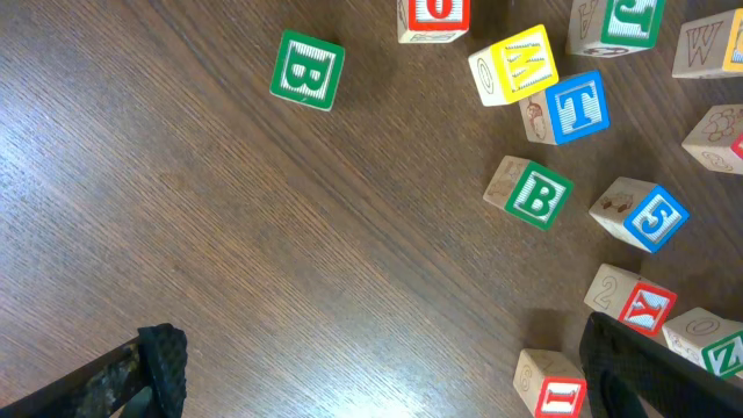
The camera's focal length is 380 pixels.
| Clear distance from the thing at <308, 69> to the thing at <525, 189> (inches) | 4.0 in |
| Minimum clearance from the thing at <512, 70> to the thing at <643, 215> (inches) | 3.3 in |
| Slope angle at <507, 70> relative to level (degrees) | 0 deg |
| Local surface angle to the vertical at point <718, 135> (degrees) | 1 deg |
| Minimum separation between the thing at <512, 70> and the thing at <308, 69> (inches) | 2.7 in |
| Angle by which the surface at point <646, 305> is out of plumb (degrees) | 90 deg |
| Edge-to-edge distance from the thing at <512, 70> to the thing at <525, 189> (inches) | 1.2 in |
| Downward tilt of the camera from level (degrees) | 76 deg |
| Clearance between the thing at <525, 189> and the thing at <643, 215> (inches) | 1.5 in |
